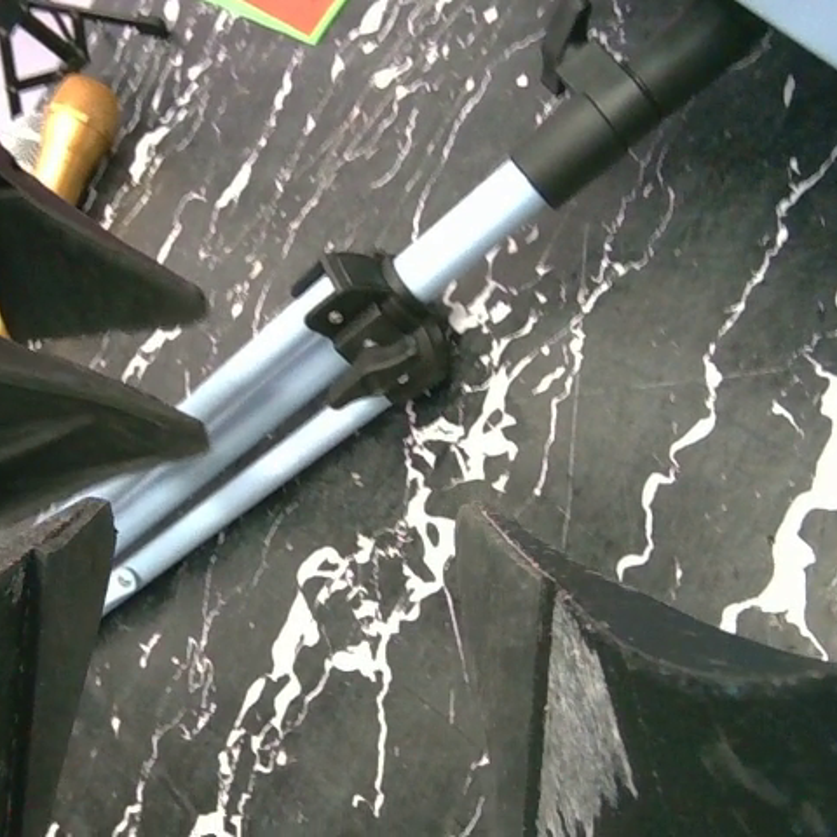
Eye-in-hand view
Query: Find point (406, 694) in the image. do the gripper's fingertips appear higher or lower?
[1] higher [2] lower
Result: 1
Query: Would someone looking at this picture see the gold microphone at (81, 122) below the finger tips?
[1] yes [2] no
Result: 2
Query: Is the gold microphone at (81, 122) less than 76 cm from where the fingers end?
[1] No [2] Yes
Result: 2
